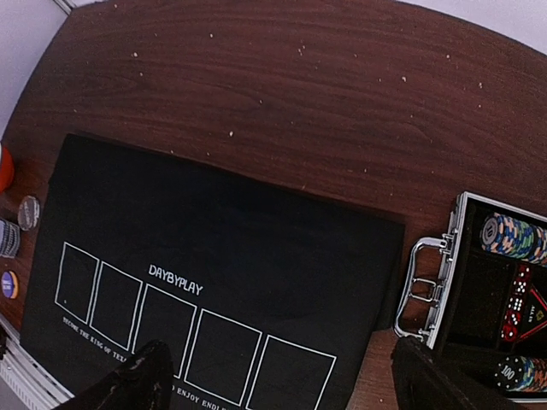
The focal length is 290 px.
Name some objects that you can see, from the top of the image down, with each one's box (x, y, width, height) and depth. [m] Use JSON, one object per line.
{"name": "black poker mat", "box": [21, 135, 382, 275], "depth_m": 0.283}
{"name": "poker chip", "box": [18, 196, 22, 35], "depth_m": 0.374}
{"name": "poker chip", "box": [480, 213, 67, 54], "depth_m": 0.221}

